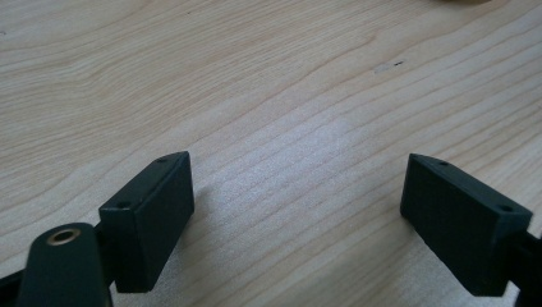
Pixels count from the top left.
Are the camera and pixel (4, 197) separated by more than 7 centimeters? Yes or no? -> yes
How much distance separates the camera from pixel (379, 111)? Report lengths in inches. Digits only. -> 5.0
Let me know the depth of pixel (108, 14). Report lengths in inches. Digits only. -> 6.1
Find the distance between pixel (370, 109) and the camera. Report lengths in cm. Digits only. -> 12.6
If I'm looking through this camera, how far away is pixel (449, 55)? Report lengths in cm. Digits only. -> 14.3
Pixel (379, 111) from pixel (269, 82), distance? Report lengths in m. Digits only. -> 0.053
